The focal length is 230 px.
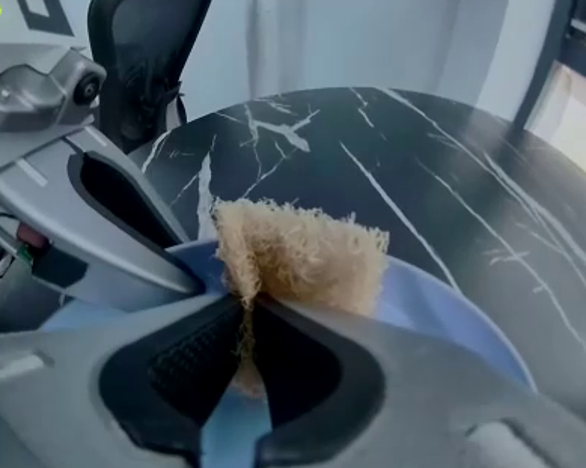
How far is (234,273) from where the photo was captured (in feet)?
0.36

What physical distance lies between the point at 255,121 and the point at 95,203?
219 millimetres

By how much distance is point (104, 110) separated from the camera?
38.6cm

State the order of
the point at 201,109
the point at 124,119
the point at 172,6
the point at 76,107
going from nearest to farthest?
the point at 76,107
the point at 172,6
the point at 124,119
the point at 201,109

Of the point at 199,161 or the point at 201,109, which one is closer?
the point at 199,161

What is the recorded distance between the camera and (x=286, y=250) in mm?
111

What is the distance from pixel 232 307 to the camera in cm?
10.1

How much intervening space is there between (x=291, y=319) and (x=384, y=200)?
135mm

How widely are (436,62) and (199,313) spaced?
1.780 ft

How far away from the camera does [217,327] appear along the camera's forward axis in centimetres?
8.8

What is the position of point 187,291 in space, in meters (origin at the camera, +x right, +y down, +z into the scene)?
(-0.047, 0.028, 0.100)

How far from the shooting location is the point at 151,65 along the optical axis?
433 mm

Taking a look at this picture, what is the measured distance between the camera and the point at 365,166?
0.681 ft

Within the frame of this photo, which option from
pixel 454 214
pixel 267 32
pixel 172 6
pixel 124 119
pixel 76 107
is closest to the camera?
pixel 76 107

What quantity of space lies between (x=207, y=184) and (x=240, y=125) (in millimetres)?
102

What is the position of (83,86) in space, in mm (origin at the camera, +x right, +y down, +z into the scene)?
(-91, -60, 59)

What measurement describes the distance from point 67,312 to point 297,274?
0.14 m

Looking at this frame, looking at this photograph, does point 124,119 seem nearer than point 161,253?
No

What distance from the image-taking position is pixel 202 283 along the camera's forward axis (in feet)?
0.41

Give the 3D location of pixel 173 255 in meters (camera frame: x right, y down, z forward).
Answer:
(-0.059, 0.013, 0.106)

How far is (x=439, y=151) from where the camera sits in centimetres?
22.9

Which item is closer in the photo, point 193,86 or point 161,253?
point 161,253

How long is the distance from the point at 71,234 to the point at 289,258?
0.296ft
